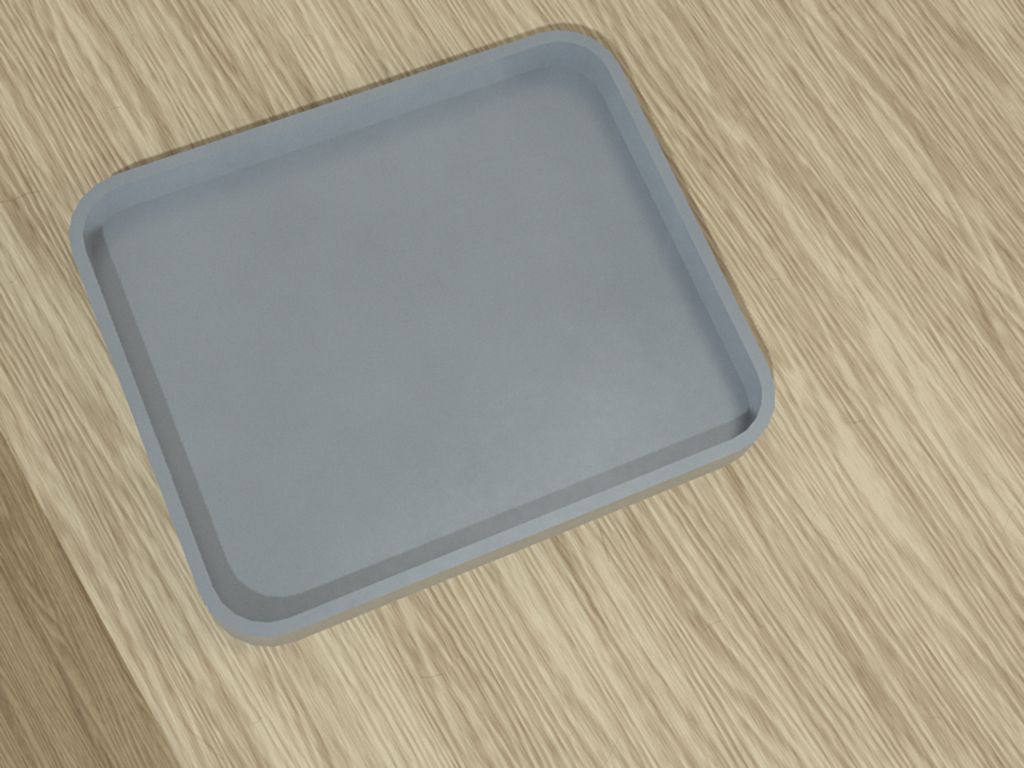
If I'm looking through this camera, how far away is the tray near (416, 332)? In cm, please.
64.4 cm
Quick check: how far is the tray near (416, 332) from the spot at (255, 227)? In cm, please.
8.1 cm
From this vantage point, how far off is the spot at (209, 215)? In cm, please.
65.1 cm
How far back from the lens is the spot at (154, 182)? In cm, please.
63.8 cm
